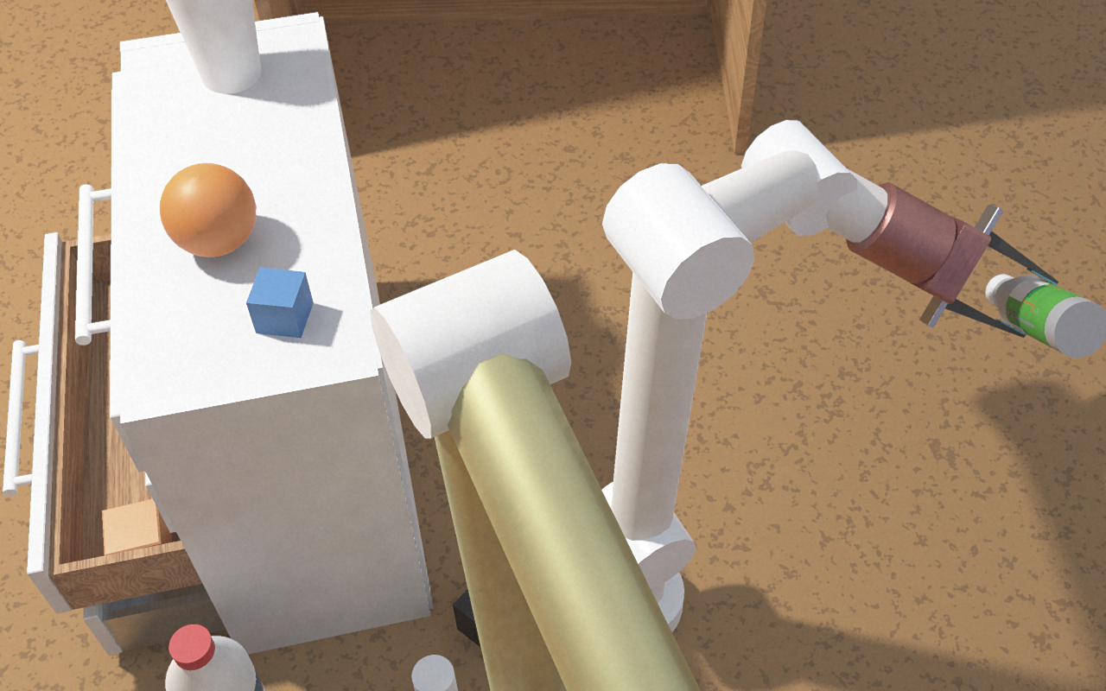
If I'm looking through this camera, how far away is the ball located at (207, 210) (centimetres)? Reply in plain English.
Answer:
Depth: 84.6 cm.
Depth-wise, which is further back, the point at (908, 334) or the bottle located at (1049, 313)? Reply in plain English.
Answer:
That would be the point at (908, 334).
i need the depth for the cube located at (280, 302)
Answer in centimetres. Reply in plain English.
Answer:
Somewhere near 82.3 cm.
